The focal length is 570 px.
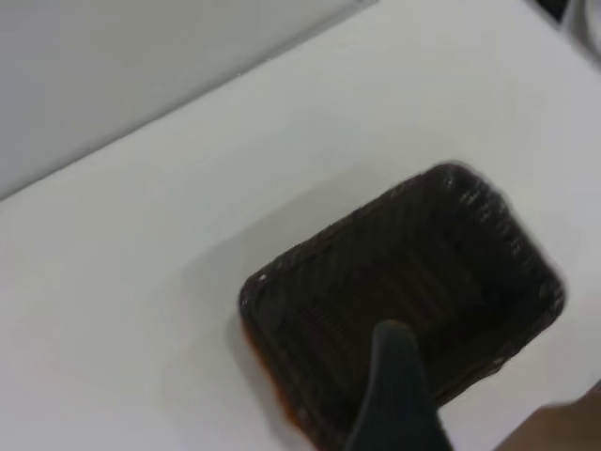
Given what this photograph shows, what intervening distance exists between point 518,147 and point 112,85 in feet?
1.79

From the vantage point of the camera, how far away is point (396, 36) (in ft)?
2.89

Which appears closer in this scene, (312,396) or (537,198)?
(312,396)

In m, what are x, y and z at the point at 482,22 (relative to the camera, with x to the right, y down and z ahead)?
(0.275, -0.330, 0.910)

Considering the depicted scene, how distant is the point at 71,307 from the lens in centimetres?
65.9

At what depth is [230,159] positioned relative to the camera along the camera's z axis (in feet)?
2.50

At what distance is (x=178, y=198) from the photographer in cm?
73.0

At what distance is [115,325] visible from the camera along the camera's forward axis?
0.66 m

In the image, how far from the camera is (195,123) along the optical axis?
2.548ft

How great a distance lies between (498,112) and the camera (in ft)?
2.75

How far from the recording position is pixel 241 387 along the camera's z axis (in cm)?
64.9

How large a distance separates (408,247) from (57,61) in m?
0.43

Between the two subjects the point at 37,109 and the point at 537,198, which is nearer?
the point at 37,109

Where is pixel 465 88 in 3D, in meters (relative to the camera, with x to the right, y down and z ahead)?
(0.233, -0.211, 0.851)

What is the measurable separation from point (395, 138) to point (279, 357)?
38.8 cm

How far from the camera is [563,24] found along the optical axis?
1.05 metres

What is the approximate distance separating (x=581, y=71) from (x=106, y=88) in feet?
2.28

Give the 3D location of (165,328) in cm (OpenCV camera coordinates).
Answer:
(-16.2, 11.1, 66.4)

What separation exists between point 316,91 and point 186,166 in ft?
0.72

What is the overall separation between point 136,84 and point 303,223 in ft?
0.87

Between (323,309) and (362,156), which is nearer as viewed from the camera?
(323,309)
